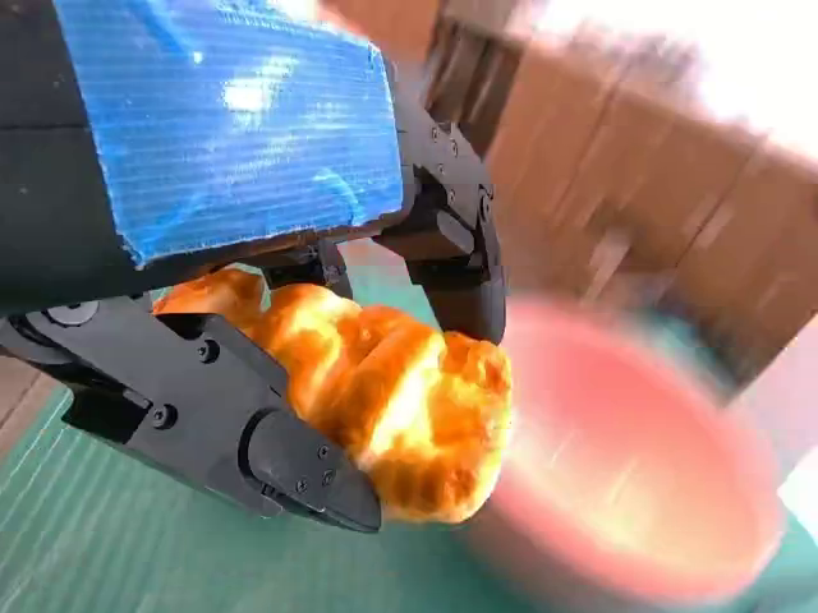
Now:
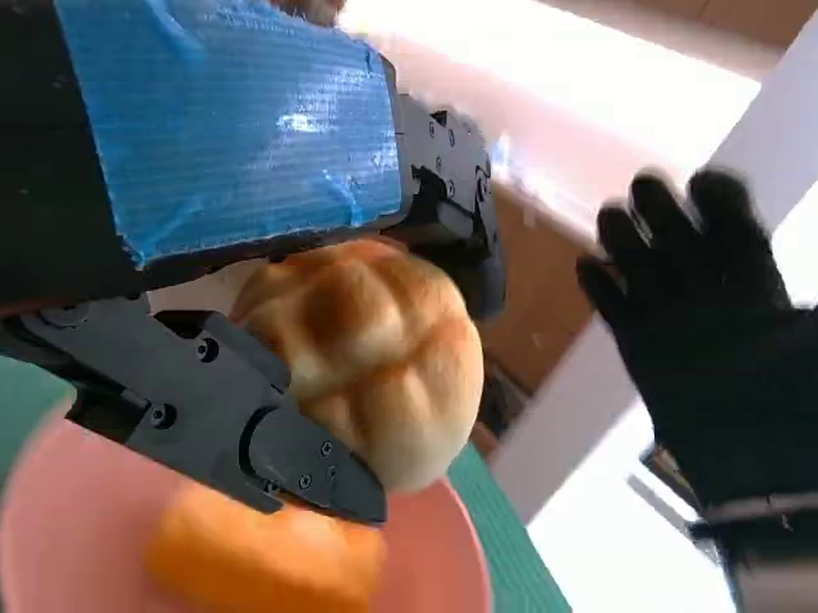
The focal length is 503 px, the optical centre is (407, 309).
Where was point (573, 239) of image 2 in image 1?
[815, 175]
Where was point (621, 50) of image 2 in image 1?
out of view
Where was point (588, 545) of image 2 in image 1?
out of view
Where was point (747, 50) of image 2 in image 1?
out of view
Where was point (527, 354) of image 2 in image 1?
[750, 310]
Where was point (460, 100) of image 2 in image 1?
[663, 30]
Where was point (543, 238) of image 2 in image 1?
[773, 177]
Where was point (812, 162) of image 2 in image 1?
out of view
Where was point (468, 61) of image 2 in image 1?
out of view
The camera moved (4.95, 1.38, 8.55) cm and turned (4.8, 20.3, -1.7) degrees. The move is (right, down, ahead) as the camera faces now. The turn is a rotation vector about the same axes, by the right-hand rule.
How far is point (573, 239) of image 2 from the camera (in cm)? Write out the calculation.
In image 1: (815, 175)
Lens distortion: small
Without the rotation = (815, 175) rotated by (-4.8, -20.3, 1.7) degrees = (576, 247)
Shift in y = 247 - 239 = 8 px, too small to triangulate
Depth by eye ≈ 163.2 cm
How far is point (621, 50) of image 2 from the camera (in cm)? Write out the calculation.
In image 1: out of view, so can't triangulate
Depth by eye ≈ 166.0 cm
